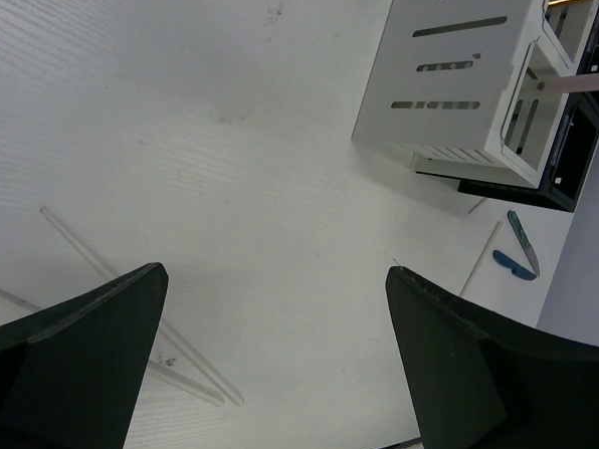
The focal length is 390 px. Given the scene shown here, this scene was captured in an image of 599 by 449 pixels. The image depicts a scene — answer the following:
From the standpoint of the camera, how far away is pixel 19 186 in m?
0.21

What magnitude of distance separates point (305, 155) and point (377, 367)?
0.953 feet

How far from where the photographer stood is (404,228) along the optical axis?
1.475 feet

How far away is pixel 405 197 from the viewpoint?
0.44 m

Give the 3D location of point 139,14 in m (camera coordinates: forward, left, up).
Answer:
(0.231, 0.095, 0.125)

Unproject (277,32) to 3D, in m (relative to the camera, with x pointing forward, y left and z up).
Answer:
(0.292, 0.016, 0.143)

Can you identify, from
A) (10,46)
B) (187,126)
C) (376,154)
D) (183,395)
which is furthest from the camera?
(376,154)

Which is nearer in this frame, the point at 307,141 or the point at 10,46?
the point at 10,46

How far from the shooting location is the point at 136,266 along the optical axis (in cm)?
26.4

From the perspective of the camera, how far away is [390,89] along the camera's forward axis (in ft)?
1.11

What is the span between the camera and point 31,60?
203 mm

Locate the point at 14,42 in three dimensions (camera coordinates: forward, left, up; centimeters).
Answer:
(19.7, 14.6, 9.3)

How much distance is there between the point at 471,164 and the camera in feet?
1.23

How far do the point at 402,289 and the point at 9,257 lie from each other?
0.707ft

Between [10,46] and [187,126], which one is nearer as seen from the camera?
[10,46]

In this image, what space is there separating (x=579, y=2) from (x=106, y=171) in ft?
1.28

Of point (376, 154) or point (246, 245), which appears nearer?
point (246, 245)

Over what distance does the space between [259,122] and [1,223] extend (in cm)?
17.8

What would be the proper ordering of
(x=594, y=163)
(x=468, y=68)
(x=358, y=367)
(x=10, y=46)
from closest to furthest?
(x=10, y=46)
(x=468, y=68)
(x=358, y=367)
(x=594, y=163)

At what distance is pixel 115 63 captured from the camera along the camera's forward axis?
22.9cm

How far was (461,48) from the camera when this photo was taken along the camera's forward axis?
0.972 feet

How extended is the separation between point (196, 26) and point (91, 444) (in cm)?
24.3

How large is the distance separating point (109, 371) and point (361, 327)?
36.8 cm
